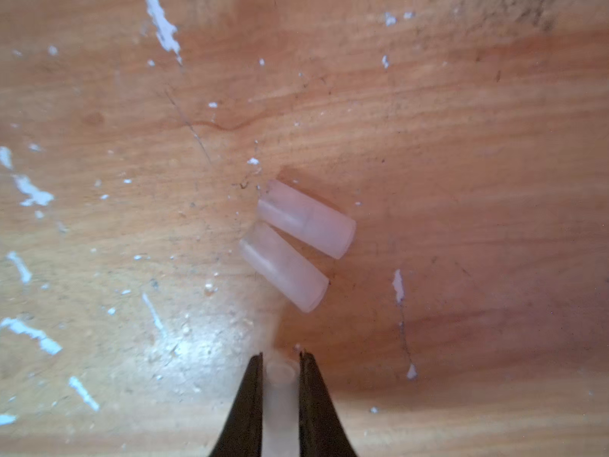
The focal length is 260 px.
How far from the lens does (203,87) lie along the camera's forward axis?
100mm

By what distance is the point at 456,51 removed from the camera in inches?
3.88

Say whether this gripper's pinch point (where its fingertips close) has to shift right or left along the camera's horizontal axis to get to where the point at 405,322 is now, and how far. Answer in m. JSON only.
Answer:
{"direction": "right", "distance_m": 0.050}

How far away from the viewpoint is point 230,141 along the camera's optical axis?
0.333 ft

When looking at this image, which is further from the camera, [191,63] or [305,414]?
[191,63]

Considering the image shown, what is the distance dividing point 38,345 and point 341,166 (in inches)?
6.22

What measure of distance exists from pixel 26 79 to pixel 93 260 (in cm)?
8.0

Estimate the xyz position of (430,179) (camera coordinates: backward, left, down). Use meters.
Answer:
(-0.103, -0.048, -0.018)

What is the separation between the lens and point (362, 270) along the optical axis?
0.348 ft

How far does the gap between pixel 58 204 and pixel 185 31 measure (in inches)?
3.53

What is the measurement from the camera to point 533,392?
110 millimetres

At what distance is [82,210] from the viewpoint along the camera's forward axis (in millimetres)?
104

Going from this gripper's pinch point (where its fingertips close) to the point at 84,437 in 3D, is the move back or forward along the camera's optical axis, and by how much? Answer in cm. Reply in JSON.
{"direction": "forward", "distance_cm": 1.8}

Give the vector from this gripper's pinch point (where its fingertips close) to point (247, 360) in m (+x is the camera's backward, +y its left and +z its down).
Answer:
(-0.014, 0.015, 0.005)

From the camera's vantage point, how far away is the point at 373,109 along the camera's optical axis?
0.101 m

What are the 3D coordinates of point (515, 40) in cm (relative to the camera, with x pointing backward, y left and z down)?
(-9.8, -7.6, -6.4)

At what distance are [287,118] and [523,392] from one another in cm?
13.7

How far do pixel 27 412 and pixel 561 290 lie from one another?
0.237 m

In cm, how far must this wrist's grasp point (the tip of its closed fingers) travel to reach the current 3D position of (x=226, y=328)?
2.9

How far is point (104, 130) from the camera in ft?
0.332

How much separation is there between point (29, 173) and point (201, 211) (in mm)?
81

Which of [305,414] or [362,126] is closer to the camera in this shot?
[305,414]

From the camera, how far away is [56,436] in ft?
0.373

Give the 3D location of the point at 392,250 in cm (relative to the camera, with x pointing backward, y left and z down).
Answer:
(-10.5, -3.4, 0.8)
